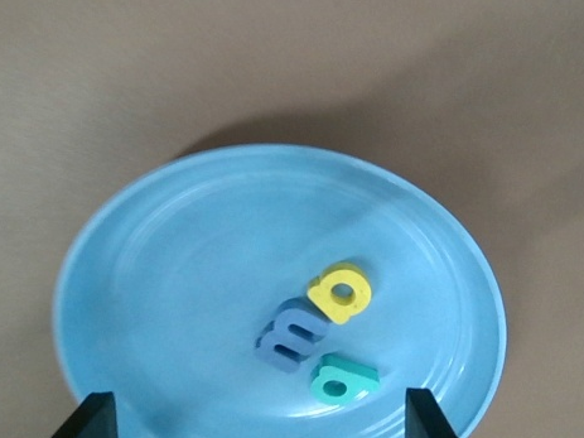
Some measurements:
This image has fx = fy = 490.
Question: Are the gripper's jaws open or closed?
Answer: The gripper's jaws are open, with a wide gap between them.

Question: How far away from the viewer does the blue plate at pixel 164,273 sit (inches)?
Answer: Around 9in.

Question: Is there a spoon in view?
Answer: No, there isn't.

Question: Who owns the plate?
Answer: The photo can't show who owns the plate, so I can't tell.

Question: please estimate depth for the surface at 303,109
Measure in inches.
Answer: It's 8in away.

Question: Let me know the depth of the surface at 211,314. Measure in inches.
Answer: Estimated at 9in.

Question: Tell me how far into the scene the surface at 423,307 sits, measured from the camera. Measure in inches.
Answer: Around 9in.

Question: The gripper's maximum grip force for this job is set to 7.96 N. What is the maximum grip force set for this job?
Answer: The maximum grip force is set to 7.96 N.

